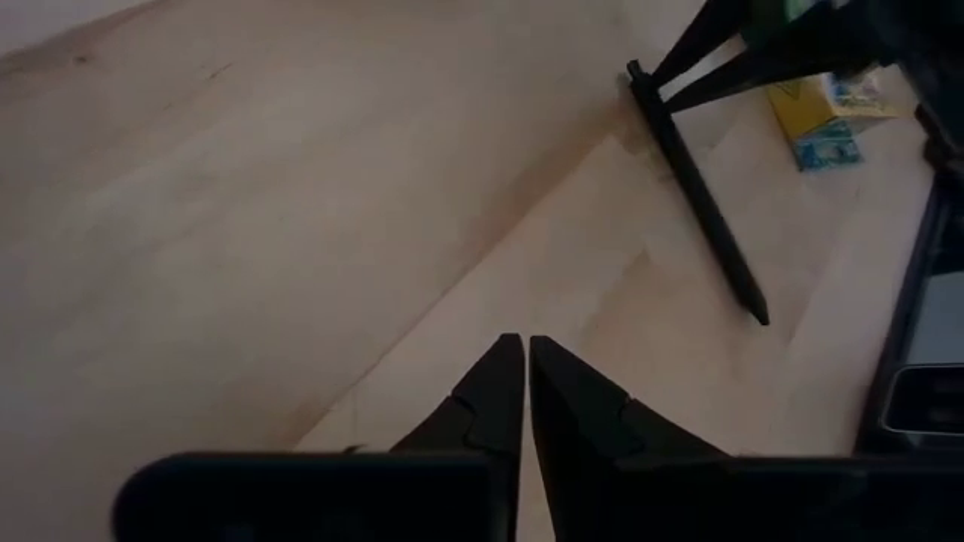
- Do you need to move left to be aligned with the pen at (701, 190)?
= No.
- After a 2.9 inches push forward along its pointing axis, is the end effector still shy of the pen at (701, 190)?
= Yes.
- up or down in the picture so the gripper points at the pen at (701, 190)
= up
